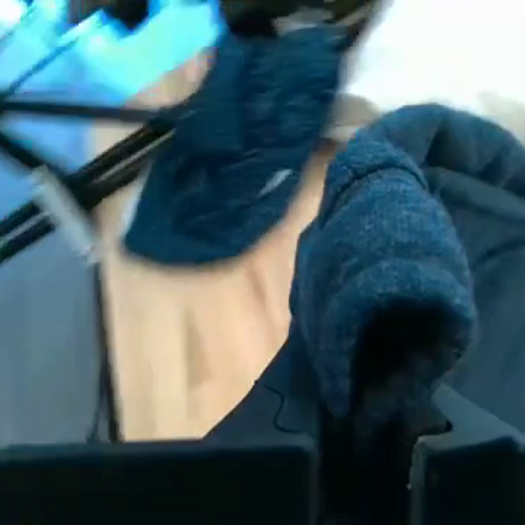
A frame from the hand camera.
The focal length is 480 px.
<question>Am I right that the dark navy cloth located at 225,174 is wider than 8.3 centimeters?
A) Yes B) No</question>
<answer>A</answer>
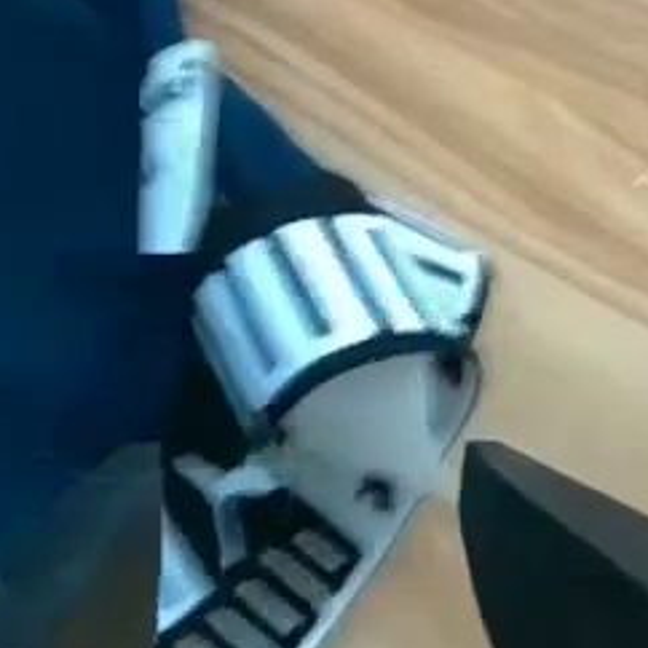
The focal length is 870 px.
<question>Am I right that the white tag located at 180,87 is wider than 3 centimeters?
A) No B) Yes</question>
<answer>A</answer>
